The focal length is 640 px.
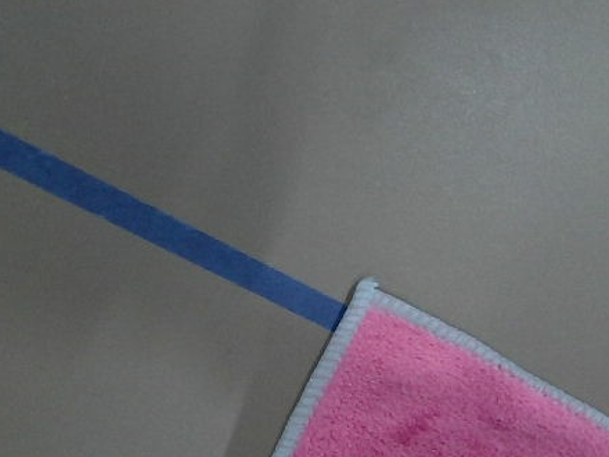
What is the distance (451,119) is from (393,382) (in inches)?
3.88

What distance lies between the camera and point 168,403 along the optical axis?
0.681ft

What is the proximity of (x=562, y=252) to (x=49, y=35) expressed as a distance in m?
0.20

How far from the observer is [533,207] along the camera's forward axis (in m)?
0.25

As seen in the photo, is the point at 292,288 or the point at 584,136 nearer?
the point at 292,288

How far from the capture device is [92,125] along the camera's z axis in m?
0.20

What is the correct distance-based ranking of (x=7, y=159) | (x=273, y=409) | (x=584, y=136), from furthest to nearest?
(x=584, y=136), (x=273, y=409), (x=7, y=159)

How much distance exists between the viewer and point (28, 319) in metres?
0.20

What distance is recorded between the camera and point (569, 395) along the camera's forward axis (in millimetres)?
251

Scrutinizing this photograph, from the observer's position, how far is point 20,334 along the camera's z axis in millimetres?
196

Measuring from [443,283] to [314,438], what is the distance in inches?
2.87

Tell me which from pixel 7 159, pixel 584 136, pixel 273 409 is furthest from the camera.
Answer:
pixel 584 136

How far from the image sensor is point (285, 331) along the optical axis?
219 mm

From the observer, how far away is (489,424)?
0.779 ft

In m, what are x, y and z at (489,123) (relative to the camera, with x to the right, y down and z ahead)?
(0.070, -0.040, 0.242)

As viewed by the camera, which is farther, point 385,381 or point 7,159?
point 385,381

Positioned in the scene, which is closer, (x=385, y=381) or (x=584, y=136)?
(x=385, y=381)

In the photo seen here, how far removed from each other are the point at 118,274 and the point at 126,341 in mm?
21

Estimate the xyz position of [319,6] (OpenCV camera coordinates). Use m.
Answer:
(0.005, -0.077, 0.224)

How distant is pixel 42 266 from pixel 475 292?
5.95 inches

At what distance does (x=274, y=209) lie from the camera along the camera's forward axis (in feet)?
0.72

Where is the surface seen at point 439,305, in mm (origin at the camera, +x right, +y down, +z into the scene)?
(50, 28, 236)

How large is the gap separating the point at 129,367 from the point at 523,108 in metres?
0.17
